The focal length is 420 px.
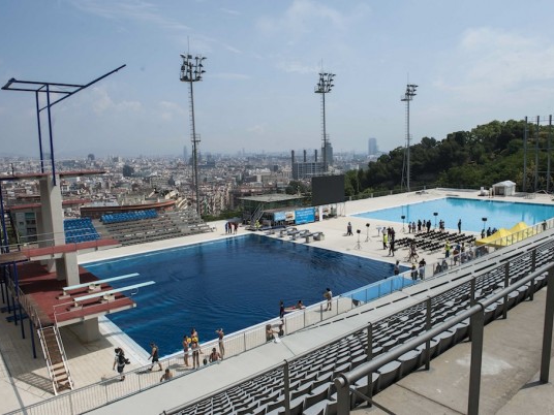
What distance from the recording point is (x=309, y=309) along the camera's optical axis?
15.5 metres

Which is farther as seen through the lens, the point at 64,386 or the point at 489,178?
the point at 489,178

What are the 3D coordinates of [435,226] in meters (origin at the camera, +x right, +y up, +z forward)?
(12.75, -1.54, 33.92)

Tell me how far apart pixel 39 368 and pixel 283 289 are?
36.2 ft

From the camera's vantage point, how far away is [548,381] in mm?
3997

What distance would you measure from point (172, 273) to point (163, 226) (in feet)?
36.2

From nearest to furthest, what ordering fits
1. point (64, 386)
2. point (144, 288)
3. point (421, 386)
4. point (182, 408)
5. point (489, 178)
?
point (182, 408)
point (421, 386)
point (64, 386)
point (144, 288)
point (489, 178)

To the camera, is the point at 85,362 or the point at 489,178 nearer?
the point at 85,362

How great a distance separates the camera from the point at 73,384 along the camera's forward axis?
12.5 meters

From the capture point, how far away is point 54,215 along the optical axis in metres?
17.0

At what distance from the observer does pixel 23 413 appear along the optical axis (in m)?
10.2

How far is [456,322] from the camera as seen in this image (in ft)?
9.09

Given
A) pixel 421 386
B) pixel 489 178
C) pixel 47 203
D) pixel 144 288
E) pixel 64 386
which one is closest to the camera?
pixel 421 386

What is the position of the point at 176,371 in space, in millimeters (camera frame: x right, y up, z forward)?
(-3041, -4945, 12730)

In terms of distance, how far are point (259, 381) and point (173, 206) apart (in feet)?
157

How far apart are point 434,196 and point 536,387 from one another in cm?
5211

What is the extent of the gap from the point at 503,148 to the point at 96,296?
80856 mm

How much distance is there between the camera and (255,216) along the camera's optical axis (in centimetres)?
3837

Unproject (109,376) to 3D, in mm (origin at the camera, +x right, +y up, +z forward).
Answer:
(-5168, -5201, 12977)

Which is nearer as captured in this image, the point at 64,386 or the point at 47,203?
the point at 64,386

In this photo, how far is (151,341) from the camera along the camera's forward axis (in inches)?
621

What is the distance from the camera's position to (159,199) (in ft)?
164

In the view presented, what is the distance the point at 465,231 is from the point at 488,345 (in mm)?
29704
